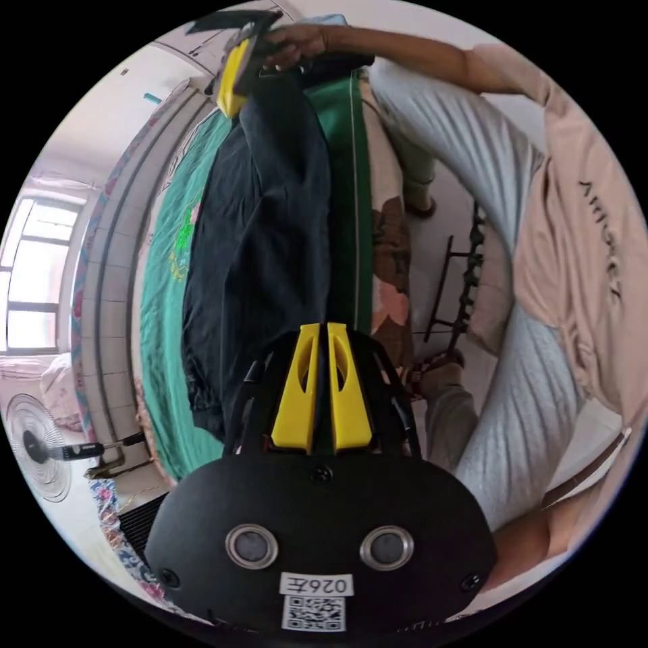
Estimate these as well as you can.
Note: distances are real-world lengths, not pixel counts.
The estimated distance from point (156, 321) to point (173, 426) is 42 cm.
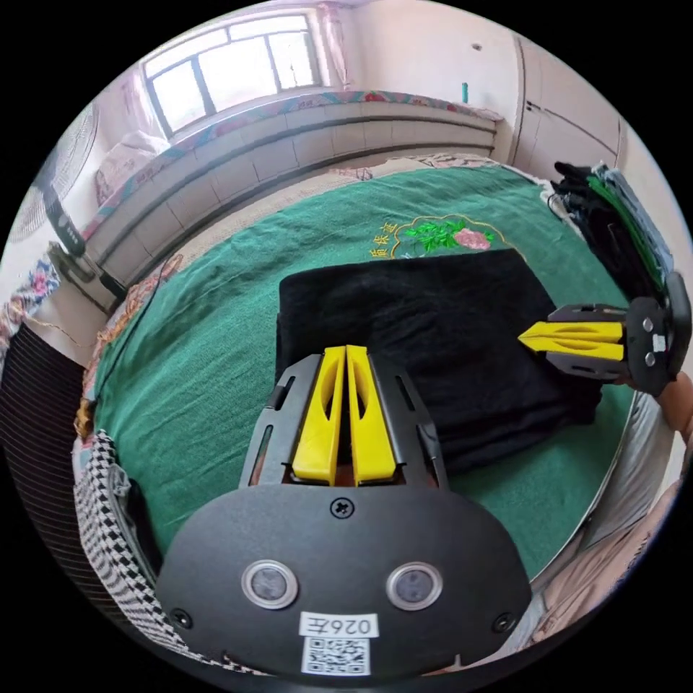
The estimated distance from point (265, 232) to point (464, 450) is 60 cm.
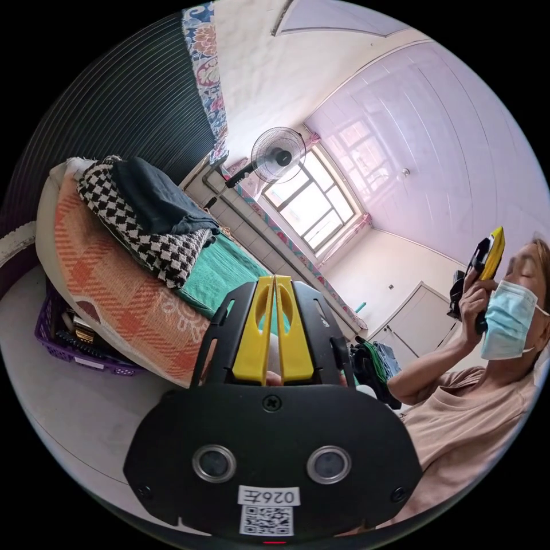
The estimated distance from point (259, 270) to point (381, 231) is 545 cm.
